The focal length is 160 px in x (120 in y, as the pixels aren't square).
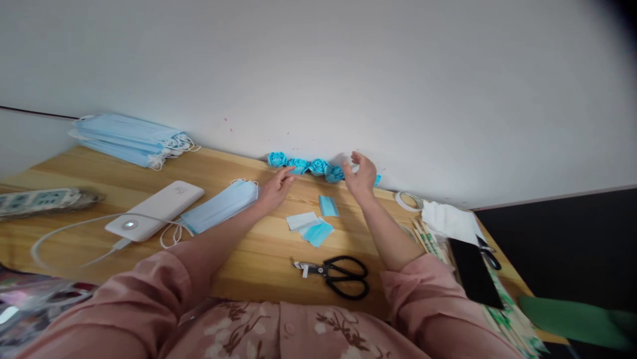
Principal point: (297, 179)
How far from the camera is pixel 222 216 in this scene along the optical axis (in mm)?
327

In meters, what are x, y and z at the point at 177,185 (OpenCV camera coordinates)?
(-0.255, 0.018, 0.332)

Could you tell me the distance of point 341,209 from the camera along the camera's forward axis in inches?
18.13

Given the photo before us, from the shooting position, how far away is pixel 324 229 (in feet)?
1.190

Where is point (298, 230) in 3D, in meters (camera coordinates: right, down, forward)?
(0.002, 0.155, 0.353)

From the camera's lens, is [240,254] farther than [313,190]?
No

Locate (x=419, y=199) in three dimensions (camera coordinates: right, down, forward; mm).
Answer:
(409, 90, 521)

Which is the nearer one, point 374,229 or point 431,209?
point 374,229

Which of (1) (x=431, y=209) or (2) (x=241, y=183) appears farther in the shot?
(1) (x=431, y=209)

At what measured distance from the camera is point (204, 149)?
0.456 m

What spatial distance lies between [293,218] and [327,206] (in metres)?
0.100

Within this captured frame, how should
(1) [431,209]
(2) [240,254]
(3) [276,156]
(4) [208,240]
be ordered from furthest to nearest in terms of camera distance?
(1) [431,209], (3) [276,156], (2) [240,254], (4) [208,240]

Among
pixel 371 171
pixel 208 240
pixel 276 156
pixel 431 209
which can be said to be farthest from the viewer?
pixel 431 209

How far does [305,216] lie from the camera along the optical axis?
382 mm

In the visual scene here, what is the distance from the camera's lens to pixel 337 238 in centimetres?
35.3

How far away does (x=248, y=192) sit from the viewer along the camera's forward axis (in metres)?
0.380

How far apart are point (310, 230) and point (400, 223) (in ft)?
0.912

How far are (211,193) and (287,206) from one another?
0.182m

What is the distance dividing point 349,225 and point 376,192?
16.8cm

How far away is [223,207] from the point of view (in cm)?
34.2

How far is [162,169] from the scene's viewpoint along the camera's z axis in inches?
14.83

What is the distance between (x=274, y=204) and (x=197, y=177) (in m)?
0.221

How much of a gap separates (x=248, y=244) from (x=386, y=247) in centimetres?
26.6
